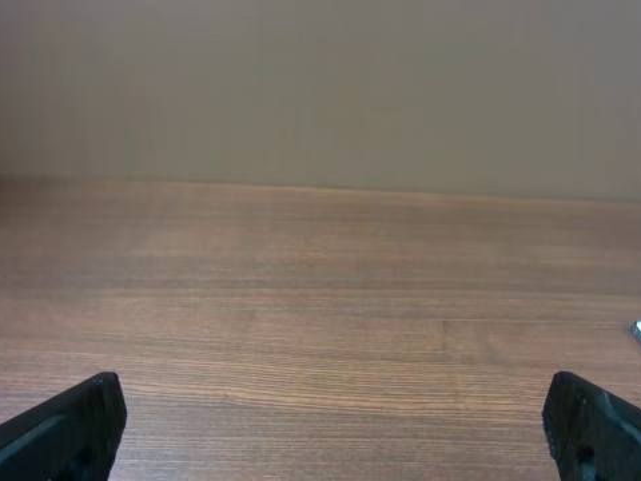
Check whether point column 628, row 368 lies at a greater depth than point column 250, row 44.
no
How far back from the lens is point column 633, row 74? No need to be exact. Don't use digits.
fifty-two centimetres
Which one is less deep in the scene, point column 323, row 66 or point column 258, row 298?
point column 258, row 298
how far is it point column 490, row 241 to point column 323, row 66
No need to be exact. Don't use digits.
thirty centimetres
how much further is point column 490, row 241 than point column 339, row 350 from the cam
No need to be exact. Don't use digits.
fifteen centimetres
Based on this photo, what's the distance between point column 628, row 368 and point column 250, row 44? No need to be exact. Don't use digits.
fifty-three centimetres
